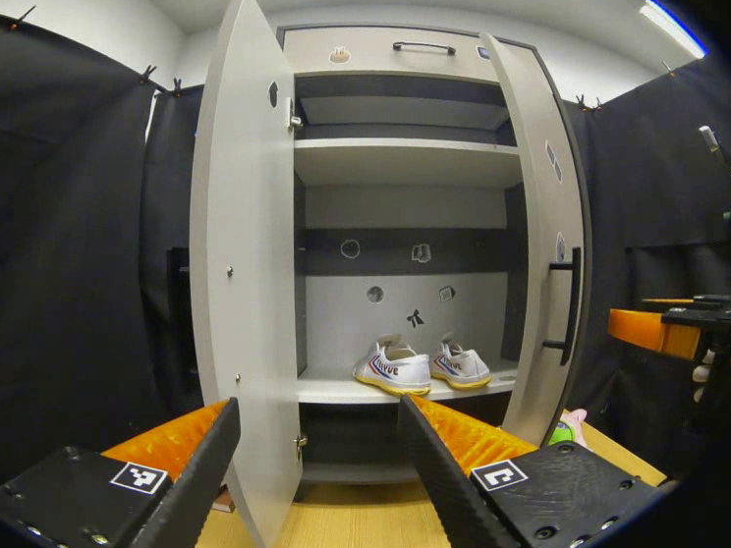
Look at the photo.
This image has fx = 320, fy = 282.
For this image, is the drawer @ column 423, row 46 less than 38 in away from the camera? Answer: Yep
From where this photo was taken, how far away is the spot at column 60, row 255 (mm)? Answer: The z-distance from the camera to the spot at column 60, row 255 is 483 mm.
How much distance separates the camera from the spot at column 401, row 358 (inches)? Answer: The spot at column 401, row 358 sits 17.6 in from the camera.
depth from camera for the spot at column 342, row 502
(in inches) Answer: Relative to the camera, the spot at column 342, row 502 sits at a depth of 18.5 in.
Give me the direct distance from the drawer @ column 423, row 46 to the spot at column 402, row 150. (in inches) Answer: The distance of the drawer @ column 423, row 46 from the spot at column 402, row 150 is about 9.3 in.
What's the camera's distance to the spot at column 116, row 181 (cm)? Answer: In camera coordinates, the spot at column 116, row 181 has a depth of 64.1 cm.
